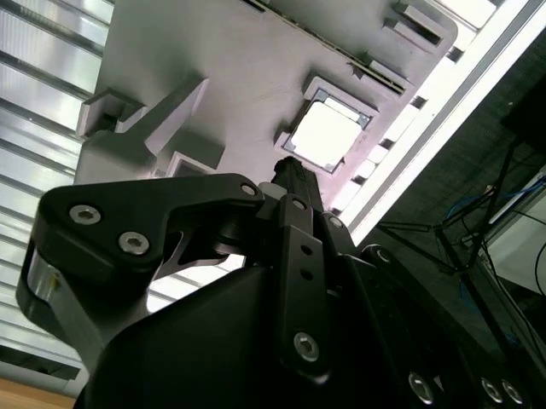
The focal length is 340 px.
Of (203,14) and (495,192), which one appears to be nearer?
(203,14)

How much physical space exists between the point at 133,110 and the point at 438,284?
1.56 m

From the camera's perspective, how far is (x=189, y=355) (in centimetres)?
6.1

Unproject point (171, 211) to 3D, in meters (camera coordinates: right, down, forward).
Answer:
(-0.027, 0.003, 0.091)

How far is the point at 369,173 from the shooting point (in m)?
0.30

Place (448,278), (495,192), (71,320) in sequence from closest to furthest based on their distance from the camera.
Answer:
(71,320)
(495,192)
(448,278)

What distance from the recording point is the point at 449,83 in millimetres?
254

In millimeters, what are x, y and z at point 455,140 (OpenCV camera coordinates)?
(630, -211, 1148)

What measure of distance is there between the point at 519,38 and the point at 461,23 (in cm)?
4.4

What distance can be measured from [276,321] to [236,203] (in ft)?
0.16

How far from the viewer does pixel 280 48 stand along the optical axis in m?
0.24

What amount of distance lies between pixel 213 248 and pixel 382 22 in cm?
20.3

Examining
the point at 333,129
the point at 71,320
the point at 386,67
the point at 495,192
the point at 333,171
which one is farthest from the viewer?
the point at 495,192

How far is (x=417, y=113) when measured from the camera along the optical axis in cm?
26.7

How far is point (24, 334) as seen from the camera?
44.9cm

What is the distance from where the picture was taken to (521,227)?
116.3cm

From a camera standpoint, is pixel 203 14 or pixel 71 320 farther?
pixel 203 14

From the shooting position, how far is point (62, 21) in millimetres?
244

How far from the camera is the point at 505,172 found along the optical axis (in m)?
1.09

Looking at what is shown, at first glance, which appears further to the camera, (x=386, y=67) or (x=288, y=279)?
(x=386, y=67)

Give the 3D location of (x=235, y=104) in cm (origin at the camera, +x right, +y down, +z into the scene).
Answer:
(-2.8, -7.6, 26.4)

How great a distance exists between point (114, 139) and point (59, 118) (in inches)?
7.36

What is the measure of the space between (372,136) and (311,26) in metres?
0.10
